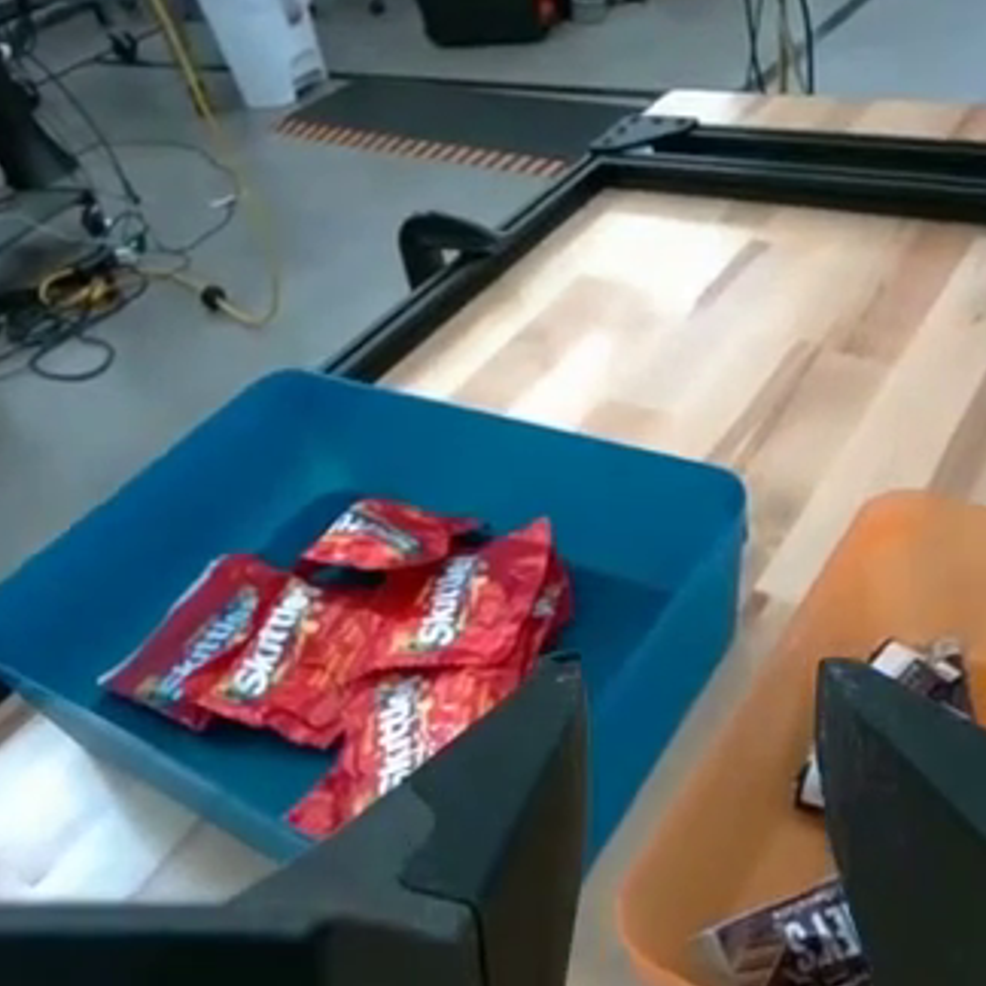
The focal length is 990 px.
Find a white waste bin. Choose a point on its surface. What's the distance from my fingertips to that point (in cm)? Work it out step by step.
Where the fingertips would meet: pixel (706, 699), depth ≈ 11.0 cm
White waste bin: pixel (251, 47), depth ≈ 382.2 cm
Ahead = object depth − fingertip depth = 382.2 − 11.0 = 371.2 cm
Right of the fingertips ≈ -142.9 cm
Down from the fingertips ≈ -189.2 cm
Distance = √(ahead² + right² + down²) = √(371.2² + (-142.9)² + (-189.2)²) = 440.5 cm
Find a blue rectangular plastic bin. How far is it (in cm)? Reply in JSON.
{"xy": [318, 439], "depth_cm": 48.3}
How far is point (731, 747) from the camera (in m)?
0.283
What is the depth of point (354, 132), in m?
3.573
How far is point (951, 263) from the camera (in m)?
0.567
